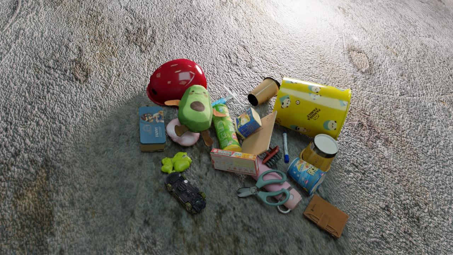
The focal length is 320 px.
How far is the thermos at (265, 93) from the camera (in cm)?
137.7
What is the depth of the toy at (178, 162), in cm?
107.6
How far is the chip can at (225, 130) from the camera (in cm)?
119.4
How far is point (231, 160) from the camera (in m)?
1.053
